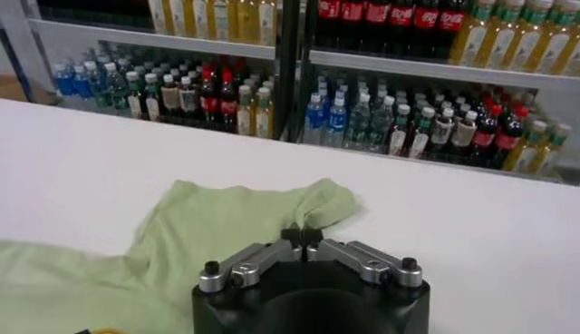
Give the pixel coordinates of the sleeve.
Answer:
(273, 204)

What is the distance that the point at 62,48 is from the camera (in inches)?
43.83
